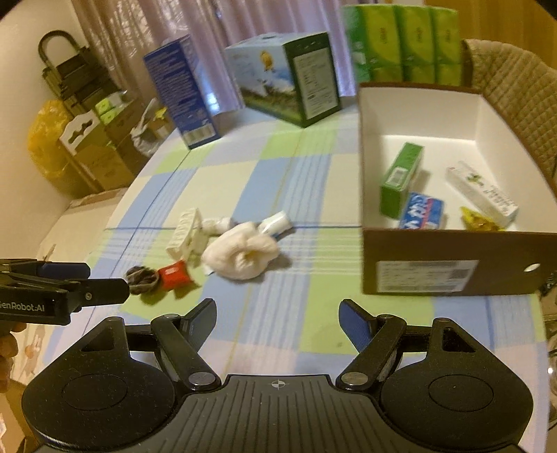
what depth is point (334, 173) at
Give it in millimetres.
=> ~431 mm
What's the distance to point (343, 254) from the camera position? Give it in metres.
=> ~0.332 m
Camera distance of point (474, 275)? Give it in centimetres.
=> ~20.9 cm
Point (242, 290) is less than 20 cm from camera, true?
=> No
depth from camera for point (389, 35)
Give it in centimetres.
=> ~33.9 cm
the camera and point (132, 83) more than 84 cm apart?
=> Yes
